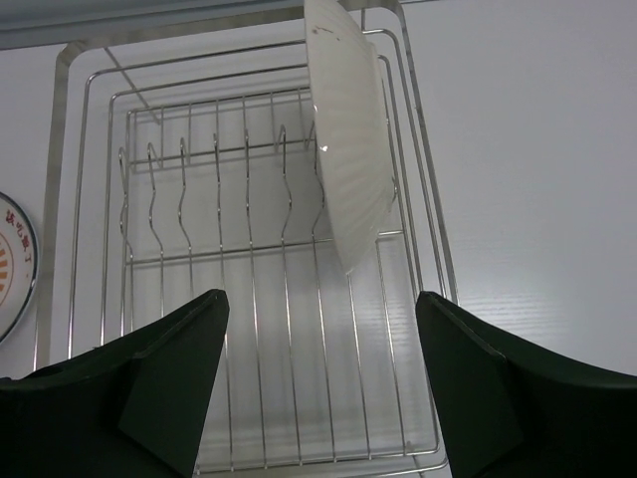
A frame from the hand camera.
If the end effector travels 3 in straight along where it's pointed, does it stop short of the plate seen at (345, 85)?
Yes.
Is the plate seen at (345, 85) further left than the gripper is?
No.
